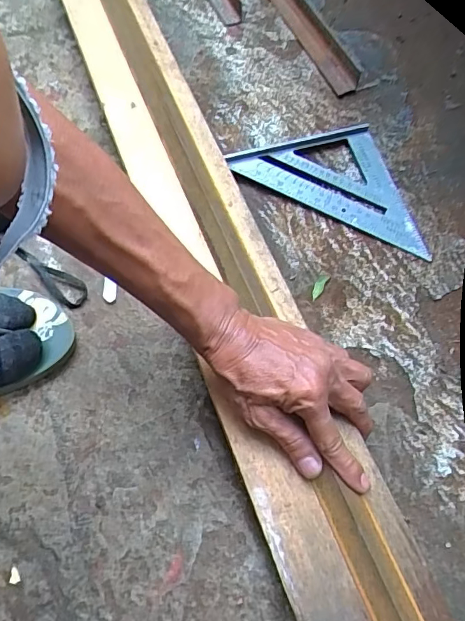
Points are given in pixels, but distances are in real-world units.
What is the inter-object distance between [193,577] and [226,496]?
66 mm

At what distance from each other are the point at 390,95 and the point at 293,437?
1.536 feet

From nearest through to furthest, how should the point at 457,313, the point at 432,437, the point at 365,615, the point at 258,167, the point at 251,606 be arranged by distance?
the point at 365,615 → the point at 251,606 → the point at 432,437 → the point at 457,313 → the point at 258,167

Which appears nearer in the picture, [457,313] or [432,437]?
[432,437]

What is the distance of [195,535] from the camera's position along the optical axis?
0.39 meters

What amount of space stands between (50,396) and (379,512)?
301 mm

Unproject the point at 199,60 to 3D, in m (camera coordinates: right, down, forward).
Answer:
(-0.044, -0.330, 0.629)

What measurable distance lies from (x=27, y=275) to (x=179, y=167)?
194 mm

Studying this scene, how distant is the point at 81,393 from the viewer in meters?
0.44

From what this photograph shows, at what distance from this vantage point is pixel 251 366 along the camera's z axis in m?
0.35

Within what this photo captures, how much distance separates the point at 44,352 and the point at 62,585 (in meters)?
0.20

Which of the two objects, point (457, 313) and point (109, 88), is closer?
point (457, 313)

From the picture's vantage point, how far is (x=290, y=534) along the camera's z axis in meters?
0.36

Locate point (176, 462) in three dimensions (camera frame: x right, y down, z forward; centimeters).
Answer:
(-4.9, 13.3, 41.7)

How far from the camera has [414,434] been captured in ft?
1.40

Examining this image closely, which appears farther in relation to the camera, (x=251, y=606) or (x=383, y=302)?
(x=383, y=302)

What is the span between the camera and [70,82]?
2.026ft

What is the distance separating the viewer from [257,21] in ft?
2.17

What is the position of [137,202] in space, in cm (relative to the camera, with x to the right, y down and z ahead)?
(-6.1, -7.0, 30.8)

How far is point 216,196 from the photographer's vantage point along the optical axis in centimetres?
48.2

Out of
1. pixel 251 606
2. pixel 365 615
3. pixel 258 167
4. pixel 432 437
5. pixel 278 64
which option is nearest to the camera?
pixel 365 615

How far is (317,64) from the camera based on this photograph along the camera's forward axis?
1.999 feet

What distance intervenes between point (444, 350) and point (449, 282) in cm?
7.6
